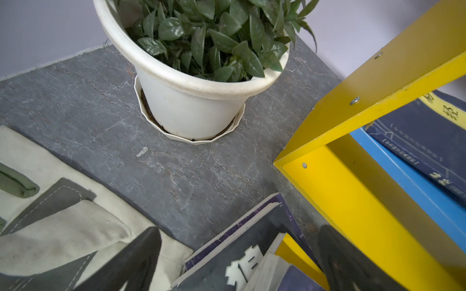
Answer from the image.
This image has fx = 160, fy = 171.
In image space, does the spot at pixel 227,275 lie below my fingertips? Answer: yes
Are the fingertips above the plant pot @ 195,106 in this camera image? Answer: no
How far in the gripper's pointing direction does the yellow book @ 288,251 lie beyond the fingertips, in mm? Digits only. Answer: 53
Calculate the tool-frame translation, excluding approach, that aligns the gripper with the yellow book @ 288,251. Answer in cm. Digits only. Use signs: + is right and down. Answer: 6.2, 9.7
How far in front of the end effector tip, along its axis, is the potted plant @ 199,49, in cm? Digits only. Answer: 7.3
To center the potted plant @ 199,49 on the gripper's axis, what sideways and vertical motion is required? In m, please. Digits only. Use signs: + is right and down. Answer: -0.024, -0.092
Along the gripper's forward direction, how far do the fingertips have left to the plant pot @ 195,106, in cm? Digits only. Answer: 9.3
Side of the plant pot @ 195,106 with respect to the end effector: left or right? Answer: left
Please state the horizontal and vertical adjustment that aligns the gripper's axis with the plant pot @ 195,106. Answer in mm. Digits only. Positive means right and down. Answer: -36, -47
